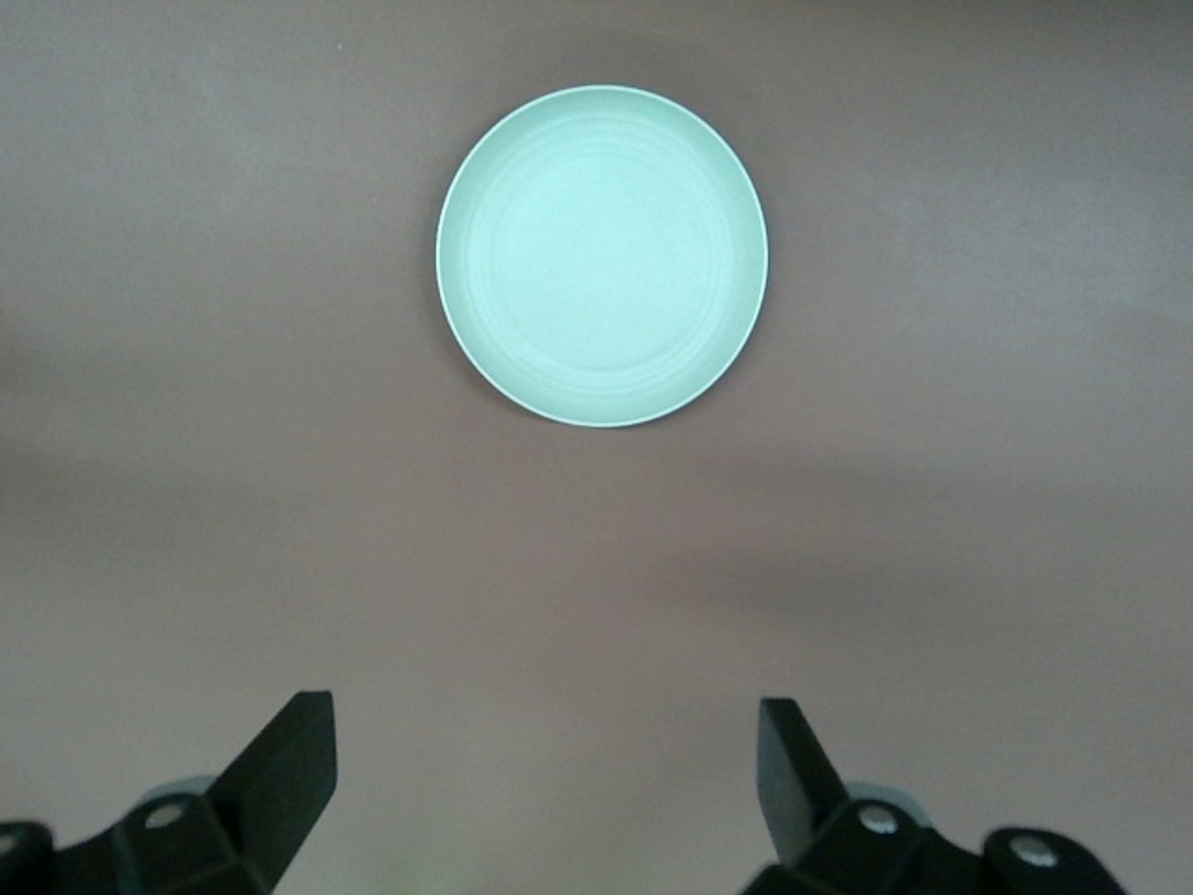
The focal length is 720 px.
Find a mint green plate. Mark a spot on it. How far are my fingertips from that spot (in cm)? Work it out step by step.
Where the fingertips would meet: at (553, 713), depth ≈ 16.4 cm
Mint green plate: at (603, 243), depth ≈ 50.7 cm
Forward = object depth - fingertip depth = 50.7 - 16.4 = 34.3 cm
Right of the fingertips ≈ 1.2 cm
Down from the fingertips ≈ -20.5 cm
Distance = √(forward² + right² + down²) = √(34.3² + 1.2² + (-20.5)²) = 40.0 cm
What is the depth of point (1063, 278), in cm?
52.7
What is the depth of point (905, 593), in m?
0.581
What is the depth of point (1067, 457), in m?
0.559
